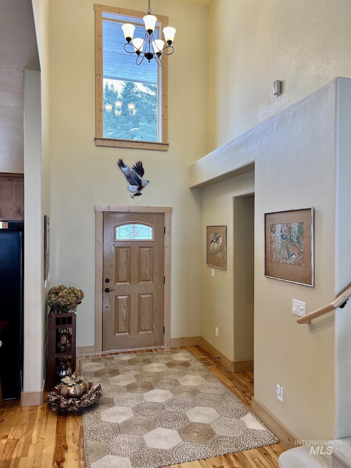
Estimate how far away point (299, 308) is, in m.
2.557
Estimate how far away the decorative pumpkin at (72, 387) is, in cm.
322.7
